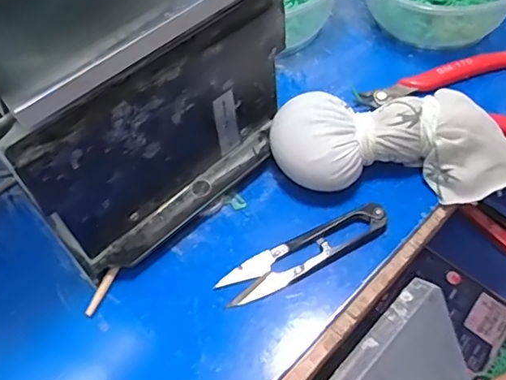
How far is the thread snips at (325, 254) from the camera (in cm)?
30.0
